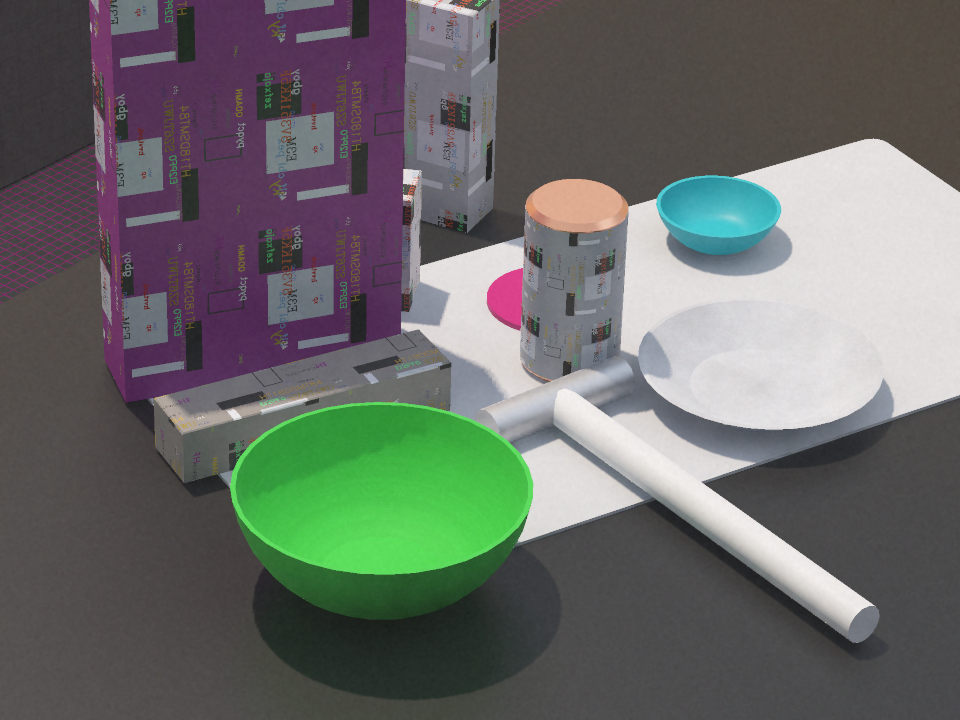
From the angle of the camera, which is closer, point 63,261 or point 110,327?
point 110,327

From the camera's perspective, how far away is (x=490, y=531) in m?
1.906

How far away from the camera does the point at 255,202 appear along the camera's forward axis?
6.599ft

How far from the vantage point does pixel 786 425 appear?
203.1 cm

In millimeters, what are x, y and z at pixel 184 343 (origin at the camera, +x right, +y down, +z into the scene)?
(-189, -11, 2048)

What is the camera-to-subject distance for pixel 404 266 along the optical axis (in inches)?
84.27

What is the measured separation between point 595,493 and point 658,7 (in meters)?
0.695

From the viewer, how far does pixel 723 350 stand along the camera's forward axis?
2120 millimetres

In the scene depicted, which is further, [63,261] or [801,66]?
[63,261]

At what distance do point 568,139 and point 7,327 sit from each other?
0.474 metres

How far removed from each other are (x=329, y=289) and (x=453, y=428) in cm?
17.7

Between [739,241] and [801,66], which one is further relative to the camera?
[801,66]

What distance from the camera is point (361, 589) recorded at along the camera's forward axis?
180.3 centimetres

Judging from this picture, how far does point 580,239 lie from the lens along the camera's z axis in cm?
202.4

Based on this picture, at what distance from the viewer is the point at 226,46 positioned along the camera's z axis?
1.946 metres

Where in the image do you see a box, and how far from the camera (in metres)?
(290, 391), 2.003 metres

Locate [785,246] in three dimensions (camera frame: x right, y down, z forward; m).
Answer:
(0.215, -0.080, 2.248)

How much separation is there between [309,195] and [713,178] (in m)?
0.371
